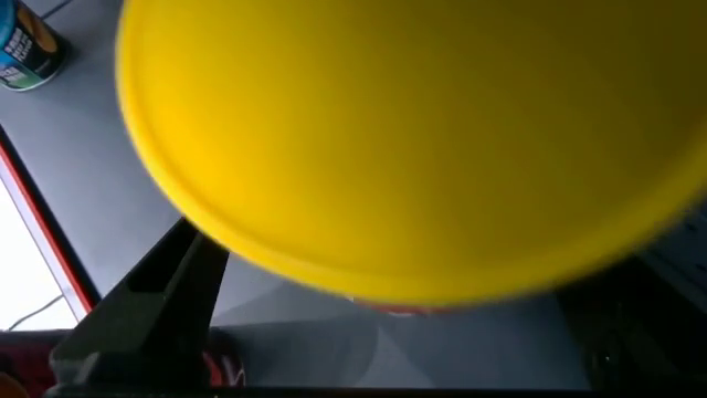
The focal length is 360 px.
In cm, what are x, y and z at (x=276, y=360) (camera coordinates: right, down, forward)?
(-4.6, 10.0, 22.4)

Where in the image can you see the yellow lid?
(420, 132)

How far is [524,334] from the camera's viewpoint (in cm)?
21.6

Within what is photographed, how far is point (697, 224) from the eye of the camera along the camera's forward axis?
19.4 cm

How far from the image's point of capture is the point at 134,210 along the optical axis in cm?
27.4

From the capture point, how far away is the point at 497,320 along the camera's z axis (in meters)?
0.220

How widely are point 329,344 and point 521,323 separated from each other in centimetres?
11.8

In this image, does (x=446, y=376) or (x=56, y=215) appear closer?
(x=446, y=376)

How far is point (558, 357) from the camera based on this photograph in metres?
0.210

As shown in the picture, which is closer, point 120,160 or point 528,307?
point 528,307

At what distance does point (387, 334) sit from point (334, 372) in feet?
0.128

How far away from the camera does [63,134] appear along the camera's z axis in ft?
1.007

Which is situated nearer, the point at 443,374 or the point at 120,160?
the point at 443,374

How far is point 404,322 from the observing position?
0.737 ft

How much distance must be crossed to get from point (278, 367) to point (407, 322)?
0.084 m

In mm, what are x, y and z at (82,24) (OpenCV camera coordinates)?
(-264, -171, 354)

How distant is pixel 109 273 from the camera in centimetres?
25.7

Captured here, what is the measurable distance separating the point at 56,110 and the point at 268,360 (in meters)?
0.290
